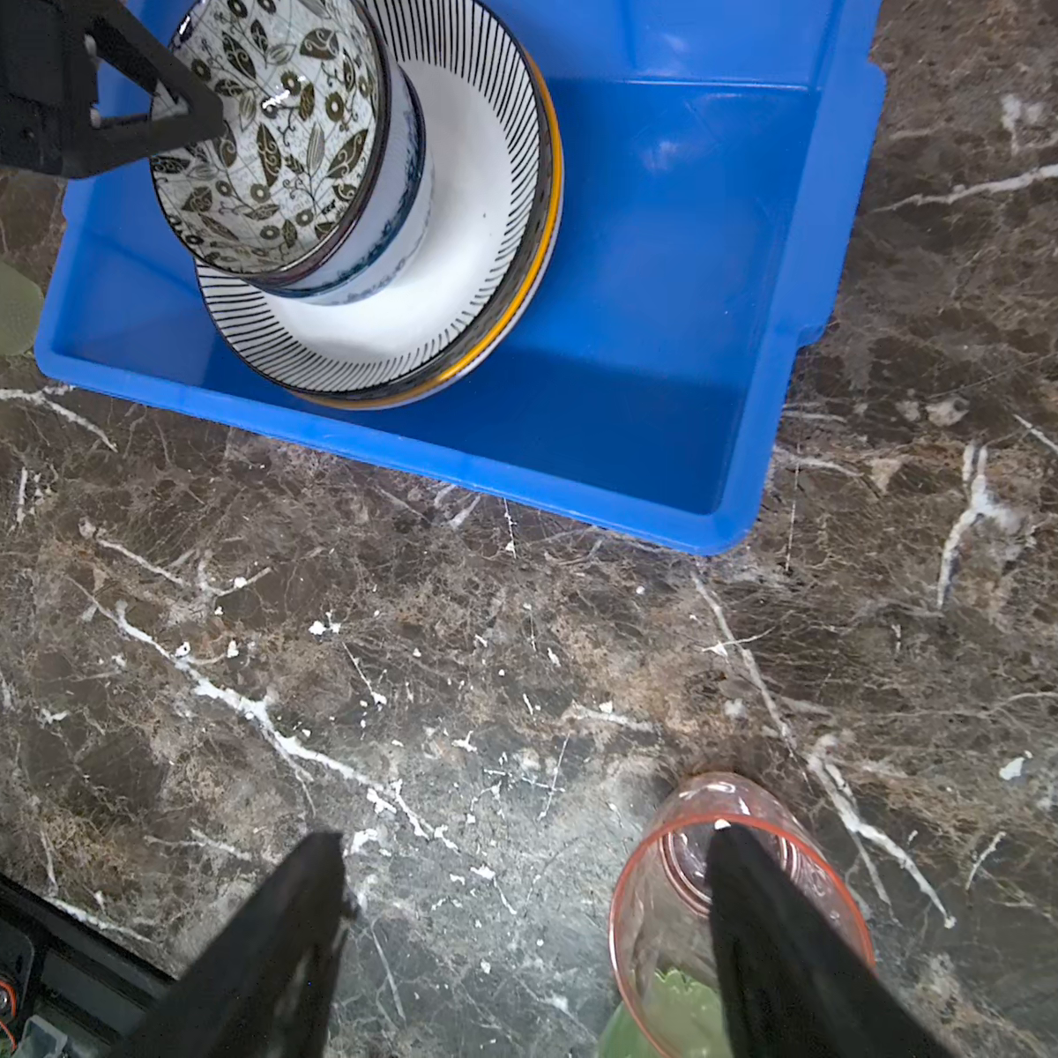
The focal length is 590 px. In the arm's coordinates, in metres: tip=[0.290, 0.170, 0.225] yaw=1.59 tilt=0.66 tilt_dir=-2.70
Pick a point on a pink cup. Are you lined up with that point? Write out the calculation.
Pink cup: at (679, 905)
Where the gripper would land if it went straight down: (651, 686)
Gap right in the image: about 0.009 m
Gap up in the image: about -0.095 m
Image right, in the arm's axes = (cos(yaw), sin(yaw)) = (cos(1.59), sin(1.59)) = (-0.019, 1.000)
Image up, in the arm's axes = (-sin(yaw), cos(yaw)) = (-1.000, -0.019)
Move = gap right * image right + gap up * image up = 0.009 * (-0.019, 1.000) + (-0.095) * (-1.000, -0.019) = (0.095, 0.011) m
New position = tip + move = (0.290, 0.170) + (0.095, 0.011) = (0.385, 0.181) m
Distance to move = sqrt(0.095^2 + 0.011^2) = 0.096 m
Lined up (within 0.02 m)? 0.096 >= 0.02, so no
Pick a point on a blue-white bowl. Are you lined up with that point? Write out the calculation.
Blue-white bowl: at (405, 229)
Where the gripper would land if it went straight down: (651, 686)
Gap right in the image: about -0.093 m
Gap up in the image: about 0.195 m
Image right, in the arm's axes = (cos(yaw), sin(yaw)) = (cos(1.59), sin(1.59)) = (-0.019, 1.000)
Image up, in the arm's axes = (-sin(yaw), cos(yaw)) = (-1.000, -0.019)
Move = gap right * image right + gap up * image up = -0.093 * (-0.019, 1.000) + 0.195 * (-1.000, -0.019) = (-0.193, -0.097) m
New position = tip + move = (0.290, 0.170) + (-0.193, -0.097) = (0.097, 0.073) m
Distance to move = sqrt((-0.193)^2 + (-0.097)^2) = 0.216 m
Lined up (within 0.02 m)? 0.216 >= 0.02, so no
